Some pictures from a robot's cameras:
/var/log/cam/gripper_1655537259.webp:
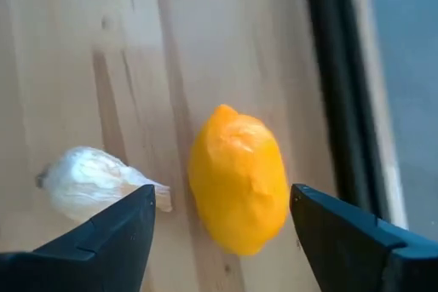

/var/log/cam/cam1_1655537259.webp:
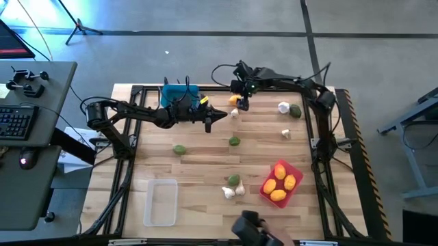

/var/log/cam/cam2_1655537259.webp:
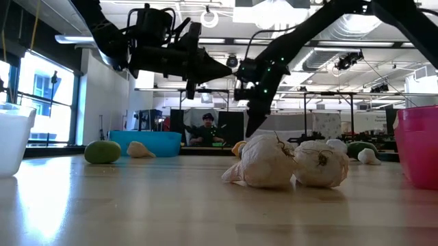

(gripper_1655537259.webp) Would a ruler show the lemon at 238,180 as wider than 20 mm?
Yes

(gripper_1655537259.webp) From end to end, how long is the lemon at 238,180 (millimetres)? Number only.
74

